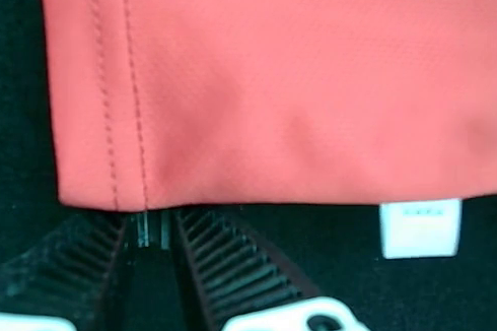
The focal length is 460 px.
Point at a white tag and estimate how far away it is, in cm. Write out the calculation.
Pixel: (421, 228)
Edges: (381, 231), (460, 227)
Apparent size = sqrt((460 - 381)^2 + (231 - 227)^2) = 79 px
True size: about 2.1 cm
Depth = focal length * true size / apparent size = 460 * 2.1 / 79 = 12.2 cm
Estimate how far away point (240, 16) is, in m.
0.108
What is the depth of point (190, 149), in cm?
10.9
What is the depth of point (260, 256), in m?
0.093
